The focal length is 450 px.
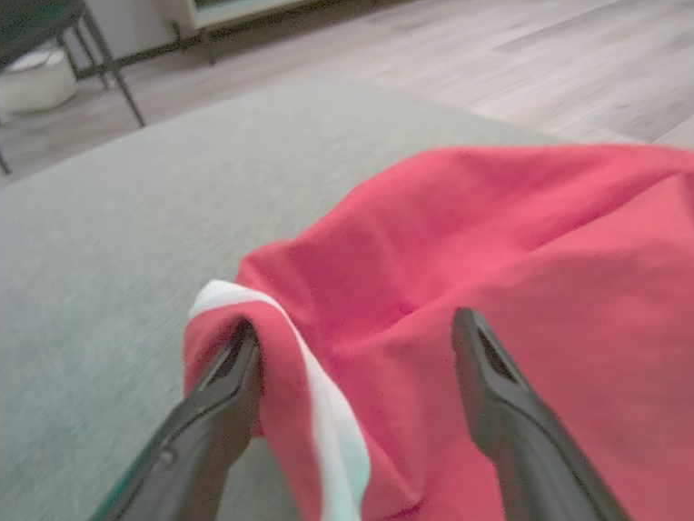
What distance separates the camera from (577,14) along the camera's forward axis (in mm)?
1839

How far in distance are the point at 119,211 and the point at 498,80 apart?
1.35 meters

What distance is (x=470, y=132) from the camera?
34.1 cm

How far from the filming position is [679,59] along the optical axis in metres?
1.37

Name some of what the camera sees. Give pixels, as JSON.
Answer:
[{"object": "white-striped hem", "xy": [326, 417]}]

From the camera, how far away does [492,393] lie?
0.260 ft

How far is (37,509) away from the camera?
153mm

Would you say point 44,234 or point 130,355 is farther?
point 44,234

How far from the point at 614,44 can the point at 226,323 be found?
1.87 meters

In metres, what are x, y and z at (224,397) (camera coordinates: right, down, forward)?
(-0.023, 0.025, 0.082)

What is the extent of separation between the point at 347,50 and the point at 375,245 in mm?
1798

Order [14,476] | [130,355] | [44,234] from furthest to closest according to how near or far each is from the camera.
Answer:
[44,234]
[130,355]
[14,476]

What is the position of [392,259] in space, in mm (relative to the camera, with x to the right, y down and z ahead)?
(15, 0, 145)

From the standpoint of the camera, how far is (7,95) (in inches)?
64.22

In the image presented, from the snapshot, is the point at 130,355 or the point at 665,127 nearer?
the point at 130,355

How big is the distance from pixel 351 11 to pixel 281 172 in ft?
7.35

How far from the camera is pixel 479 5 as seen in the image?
2066 mm

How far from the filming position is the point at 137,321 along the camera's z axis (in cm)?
21.6
